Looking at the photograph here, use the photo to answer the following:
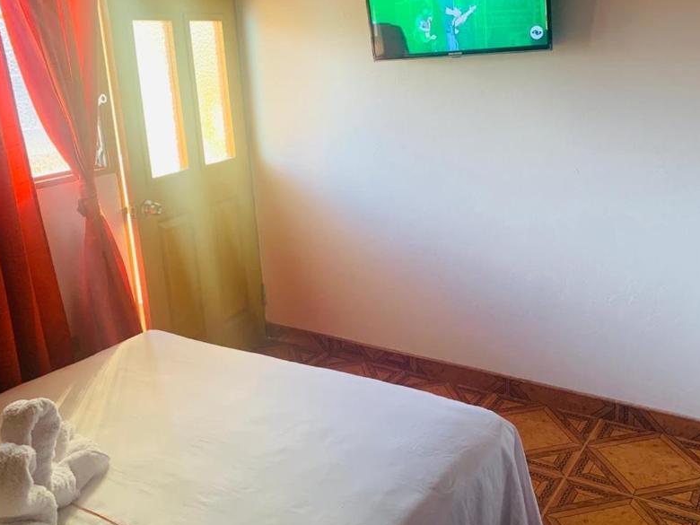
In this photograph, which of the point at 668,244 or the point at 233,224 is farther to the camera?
the point at 233,224

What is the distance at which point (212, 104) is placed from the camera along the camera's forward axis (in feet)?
10.6

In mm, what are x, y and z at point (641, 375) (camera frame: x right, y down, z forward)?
(1130, 438, 2654)

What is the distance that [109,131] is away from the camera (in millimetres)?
2718

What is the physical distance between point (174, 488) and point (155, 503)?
57 millimetres

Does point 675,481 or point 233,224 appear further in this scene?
point 233,224

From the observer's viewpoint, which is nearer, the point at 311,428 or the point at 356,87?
the point at 311,428

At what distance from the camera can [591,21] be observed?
237 centimetres

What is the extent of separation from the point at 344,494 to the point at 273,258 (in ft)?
6.95

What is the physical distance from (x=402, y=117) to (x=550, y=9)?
0.77m

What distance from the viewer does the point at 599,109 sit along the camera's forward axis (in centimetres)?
245

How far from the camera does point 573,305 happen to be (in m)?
2.73

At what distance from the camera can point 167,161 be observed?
303 cm

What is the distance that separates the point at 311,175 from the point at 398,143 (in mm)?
509

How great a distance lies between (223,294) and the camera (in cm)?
342

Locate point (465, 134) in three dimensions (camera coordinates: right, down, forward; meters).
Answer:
(0.47, -0.52, 2.77)

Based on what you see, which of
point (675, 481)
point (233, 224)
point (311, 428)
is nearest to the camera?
point (311, 428)

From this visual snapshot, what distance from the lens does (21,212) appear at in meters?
2.31

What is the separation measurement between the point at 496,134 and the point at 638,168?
1.81 feet

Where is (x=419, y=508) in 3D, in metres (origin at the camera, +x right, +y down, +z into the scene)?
(0.15, 0.54, 1.53)

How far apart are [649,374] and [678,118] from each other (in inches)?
38.5

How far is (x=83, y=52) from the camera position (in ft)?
8.14

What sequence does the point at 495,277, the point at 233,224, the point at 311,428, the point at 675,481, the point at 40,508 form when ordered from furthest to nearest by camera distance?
the point at 233,224 > the point at 495,277 > the point at 675,481 > the point at 311,428 > the point at 40,508
